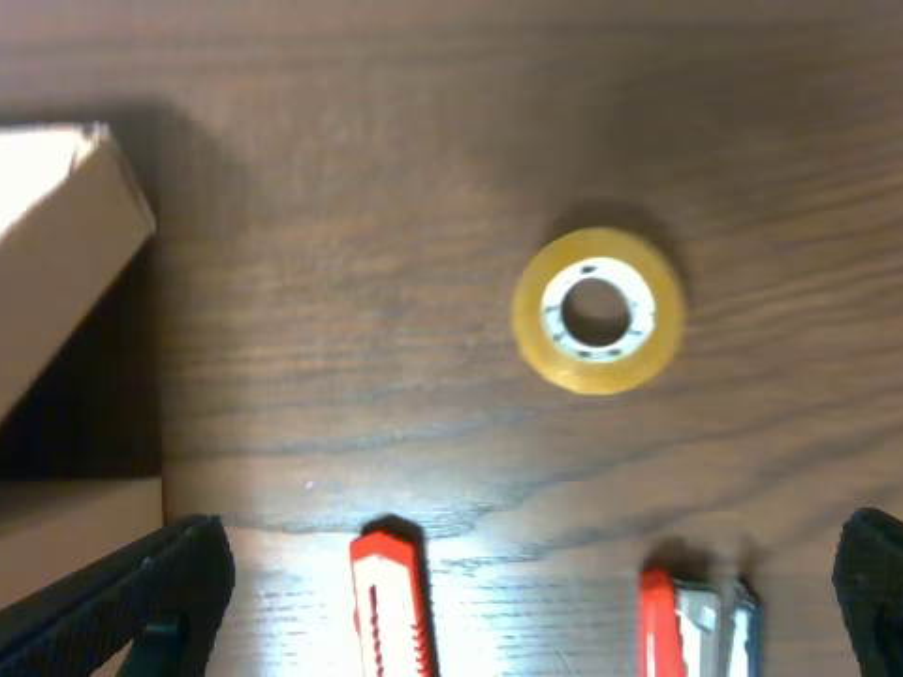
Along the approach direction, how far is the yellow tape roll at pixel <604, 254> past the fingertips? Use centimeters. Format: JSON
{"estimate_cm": 12.3}

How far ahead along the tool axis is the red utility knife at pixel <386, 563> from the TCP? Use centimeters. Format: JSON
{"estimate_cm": 9.4}

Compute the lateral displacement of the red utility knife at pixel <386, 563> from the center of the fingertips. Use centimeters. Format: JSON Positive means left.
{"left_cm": 4.8}

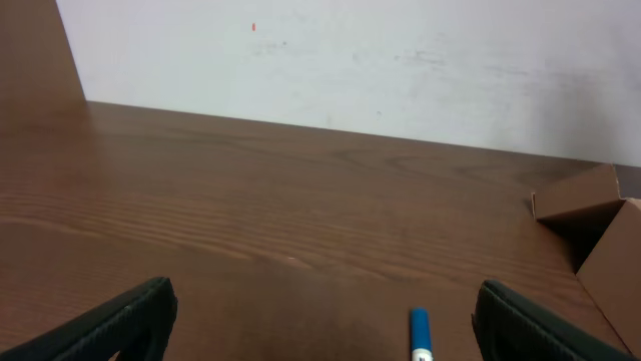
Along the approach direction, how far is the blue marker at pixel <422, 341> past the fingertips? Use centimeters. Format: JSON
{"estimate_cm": 10.2}

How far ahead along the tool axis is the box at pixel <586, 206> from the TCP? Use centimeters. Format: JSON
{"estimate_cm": 22.2}

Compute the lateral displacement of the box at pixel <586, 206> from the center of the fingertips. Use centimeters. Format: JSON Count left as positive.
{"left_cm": -27.7}

